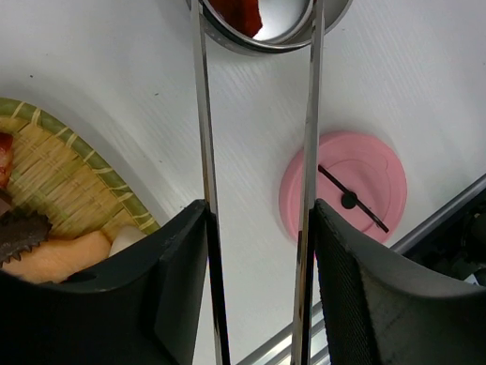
To be in line with the yellow woven tray seen at (x=60, y=179), the fingertips should slide one hundred forty-seven millimetres left.
The approach-axis offset between the TCP and the yellow woven tray seen at (x=60, y=179) is eighty-one millimetres.
